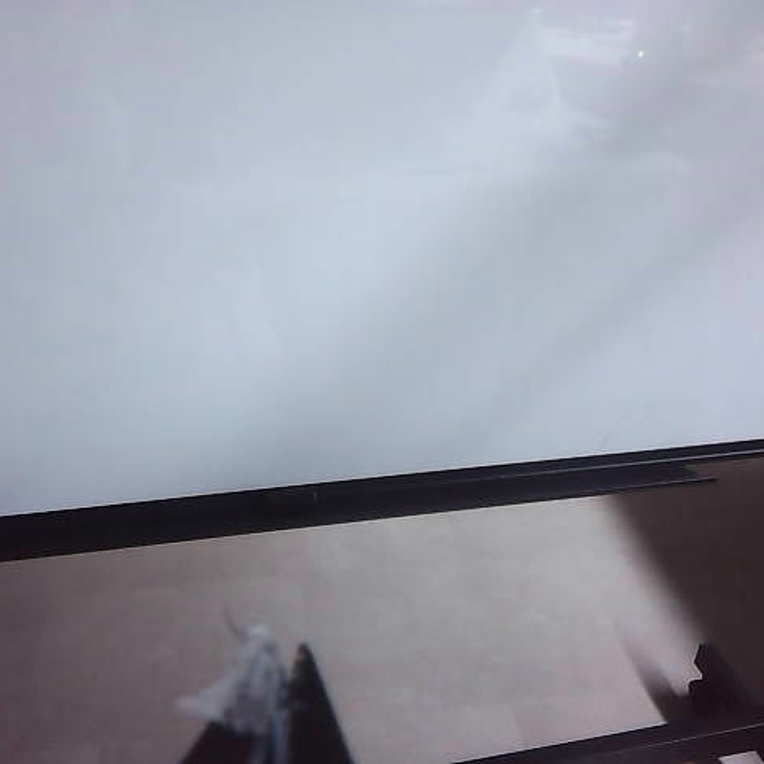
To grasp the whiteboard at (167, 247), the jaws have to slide left.
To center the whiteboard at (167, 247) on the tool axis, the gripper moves 0.091 m left and 0.042 m down.
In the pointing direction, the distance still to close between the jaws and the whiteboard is 0.303 m.
